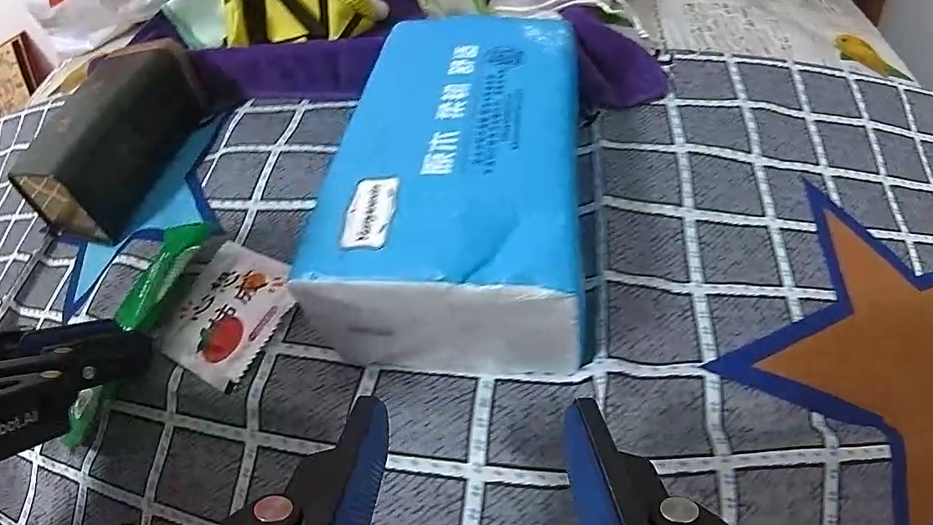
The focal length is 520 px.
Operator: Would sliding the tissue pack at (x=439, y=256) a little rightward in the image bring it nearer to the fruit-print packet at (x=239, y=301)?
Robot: no
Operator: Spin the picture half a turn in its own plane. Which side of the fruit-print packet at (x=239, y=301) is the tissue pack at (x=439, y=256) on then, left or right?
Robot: left
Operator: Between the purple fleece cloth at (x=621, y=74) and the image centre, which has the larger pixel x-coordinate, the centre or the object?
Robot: the object
